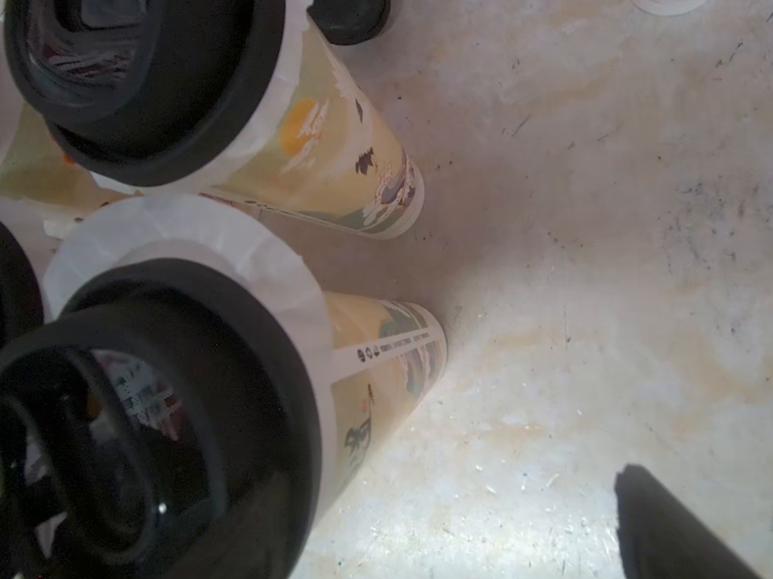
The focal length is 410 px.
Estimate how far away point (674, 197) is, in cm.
24.3
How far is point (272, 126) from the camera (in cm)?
12.9
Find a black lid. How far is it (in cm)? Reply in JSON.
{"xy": [159, 117], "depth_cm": 11.3}
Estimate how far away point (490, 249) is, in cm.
26.8
